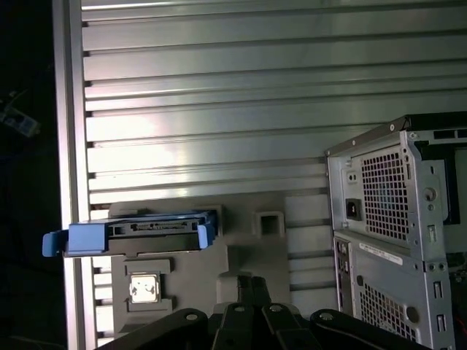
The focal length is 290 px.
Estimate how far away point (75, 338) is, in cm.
35.3
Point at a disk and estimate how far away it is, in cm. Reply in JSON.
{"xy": [131, 232], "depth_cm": 20.9}
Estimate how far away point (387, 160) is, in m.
0.25
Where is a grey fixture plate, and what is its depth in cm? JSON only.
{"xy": [252, 251], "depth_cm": 35.9}
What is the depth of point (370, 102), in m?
0.38
